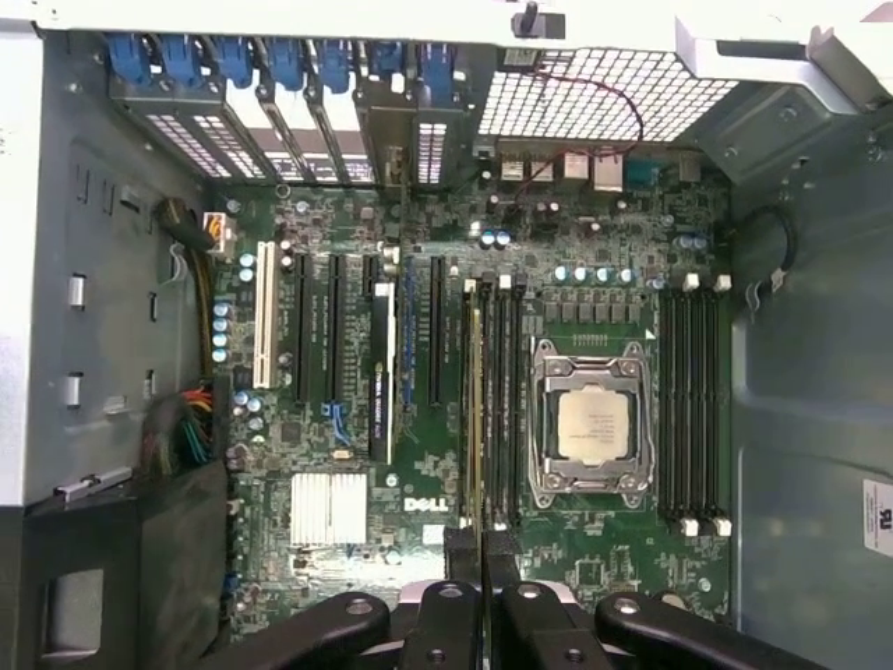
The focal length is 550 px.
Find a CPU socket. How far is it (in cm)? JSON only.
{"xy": [590, 445], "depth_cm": 33.5}
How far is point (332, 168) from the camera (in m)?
0.311
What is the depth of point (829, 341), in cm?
27.0
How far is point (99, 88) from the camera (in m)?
0.224
